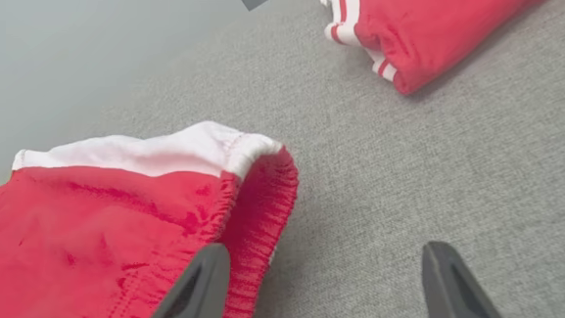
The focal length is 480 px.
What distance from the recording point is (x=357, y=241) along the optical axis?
0.561 feet

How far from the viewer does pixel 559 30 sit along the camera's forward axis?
0.612 ft

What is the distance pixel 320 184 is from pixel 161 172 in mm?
63

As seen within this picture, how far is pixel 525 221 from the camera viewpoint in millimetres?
143

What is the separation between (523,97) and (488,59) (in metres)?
0.029

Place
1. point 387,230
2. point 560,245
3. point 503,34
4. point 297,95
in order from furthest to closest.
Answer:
point 297,95, point 503,34, point 387,230, point 560,245

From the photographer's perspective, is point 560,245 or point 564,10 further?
point 564,10

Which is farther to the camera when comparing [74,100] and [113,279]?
[74,100]

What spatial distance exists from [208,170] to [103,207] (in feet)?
0.171

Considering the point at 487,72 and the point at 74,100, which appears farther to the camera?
the point at 74,100

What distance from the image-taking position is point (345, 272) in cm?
16.6

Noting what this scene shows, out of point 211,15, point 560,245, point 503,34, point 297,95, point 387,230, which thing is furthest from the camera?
point 211,15

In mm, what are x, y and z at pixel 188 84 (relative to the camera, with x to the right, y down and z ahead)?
(-65, -51, 352)

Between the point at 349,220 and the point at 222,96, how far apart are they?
0.151m

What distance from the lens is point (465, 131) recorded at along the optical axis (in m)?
0.178

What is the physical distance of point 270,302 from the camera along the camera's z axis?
17.5 centimetres

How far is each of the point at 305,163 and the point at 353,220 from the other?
4.4 centimetres

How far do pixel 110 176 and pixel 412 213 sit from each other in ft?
0.392

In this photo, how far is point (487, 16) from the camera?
19.4 cm

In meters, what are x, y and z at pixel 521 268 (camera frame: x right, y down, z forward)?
(0.070, 0.032, 0.134)

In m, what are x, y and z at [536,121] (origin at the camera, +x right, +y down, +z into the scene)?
(0.088, -0.013, 0.164)

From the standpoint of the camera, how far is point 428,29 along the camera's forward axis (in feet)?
0.652

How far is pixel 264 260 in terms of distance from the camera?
152 millimetres
